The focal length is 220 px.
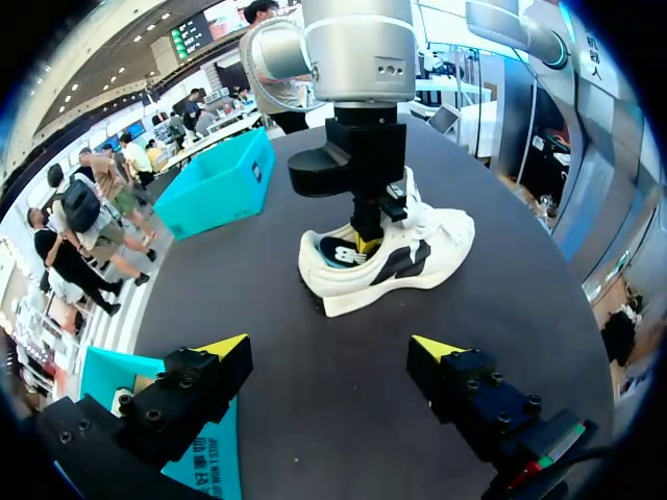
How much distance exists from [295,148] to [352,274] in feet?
2.356

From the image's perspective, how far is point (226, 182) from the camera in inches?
17.75

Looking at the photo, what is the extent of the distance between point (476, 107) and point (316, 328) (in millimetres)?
2349

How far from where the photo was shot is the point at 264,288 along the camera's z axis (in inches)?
14.78

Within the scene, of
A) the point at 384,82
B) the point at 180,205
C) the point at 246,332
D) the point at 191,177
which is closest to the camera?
the point at 384,82

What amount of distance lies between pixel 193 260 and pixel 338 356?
0.427 metres

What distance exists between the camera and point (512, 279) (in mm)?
275

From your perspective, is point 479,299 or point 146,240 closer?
point 479,299

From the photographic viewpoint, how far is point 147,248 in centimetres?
198.5

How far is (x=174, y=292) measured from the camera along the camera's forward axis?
0.421 m

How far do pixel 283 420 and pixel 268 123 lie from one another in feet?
8.989

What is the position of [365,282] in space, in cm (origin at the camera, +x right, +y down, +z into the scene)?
(4.3, 3.4, 27.3)

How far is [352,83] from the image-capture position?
0.131 metres

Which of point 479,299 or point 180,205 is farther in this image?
point 180,205

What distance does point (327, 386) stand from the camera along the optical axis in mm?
248

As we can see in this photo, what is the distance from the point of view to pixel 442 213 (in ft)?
0.966

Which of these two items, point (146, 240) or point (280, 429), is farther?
point (146, 240)

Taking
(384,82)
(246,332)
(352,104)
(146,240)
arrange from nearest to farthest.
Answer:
1. (384,82)
2. (352,104)
3. (246,332)
4. (146,240)

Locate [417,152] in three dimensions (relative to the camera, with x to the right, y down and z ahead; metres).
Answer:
(0.264, -0.315, 0.588)

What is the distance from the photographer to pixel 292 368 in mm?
273

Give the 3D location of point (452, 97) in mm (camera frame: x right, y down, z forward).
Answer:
(1798, -2338, 2262)

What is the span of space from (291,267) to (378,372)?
235 mm

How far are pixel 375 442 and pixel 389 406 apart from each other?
0.165ft
